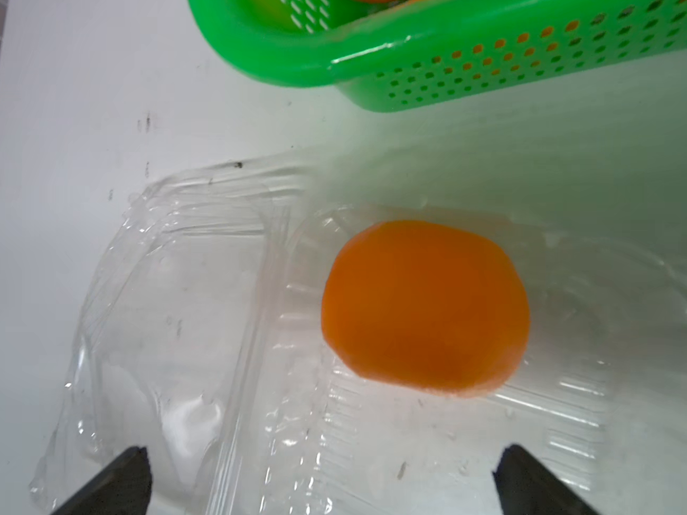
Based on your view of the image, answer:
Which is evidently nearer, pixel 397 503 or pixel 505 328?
pixel 505 328

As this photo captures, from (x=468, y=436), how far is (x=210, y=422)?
0.148 metres

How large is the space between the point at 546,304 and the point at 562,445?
5.6 centimetres

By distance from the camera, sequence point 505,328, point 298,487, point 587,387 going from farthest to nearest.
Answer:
point 298,487, point 587,387, point 505,328

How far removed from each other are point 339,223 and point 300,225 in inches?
0.99

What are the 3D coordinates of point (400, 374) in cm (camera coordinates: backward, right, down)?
(-11.7, 1.8, 3.6)

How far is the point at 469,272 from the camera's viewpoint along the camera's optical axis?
0.115m

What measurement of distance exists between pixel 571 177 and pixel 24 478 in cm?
41.4

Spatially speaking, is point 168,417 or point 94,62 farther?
point 94,62

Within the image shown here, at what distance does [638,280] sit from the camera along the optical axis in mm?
156

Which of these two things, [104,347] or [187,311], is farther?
[104,347]

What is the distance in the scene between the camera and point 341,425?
18.7cm

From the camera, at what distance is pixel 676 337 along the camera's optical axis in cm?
15.0

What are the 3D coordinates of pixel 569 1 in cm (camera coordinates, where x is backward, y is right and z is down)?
(-9.2, 5.6, -5.9)

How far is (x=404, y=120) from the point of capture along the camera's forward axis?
201mm

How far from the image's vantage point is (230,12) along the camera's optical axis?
0.417 ft

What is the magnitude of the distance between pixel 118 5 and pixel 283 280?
29.0 centimetres

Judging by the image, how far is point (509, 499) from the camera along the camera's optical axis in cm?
9.2

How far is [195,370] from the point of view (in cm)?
22.2

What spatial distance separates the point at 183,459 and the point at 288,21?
0.781ft

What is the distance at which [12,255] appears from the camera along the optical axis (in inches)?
12.07

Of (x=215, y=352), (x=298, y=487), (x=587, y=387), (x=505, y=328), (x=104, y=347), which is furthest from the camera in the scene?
(x=104, y=347)

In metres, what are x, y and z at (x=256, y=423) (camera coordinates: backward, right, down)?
(-0.203, -0.051, 0.090)
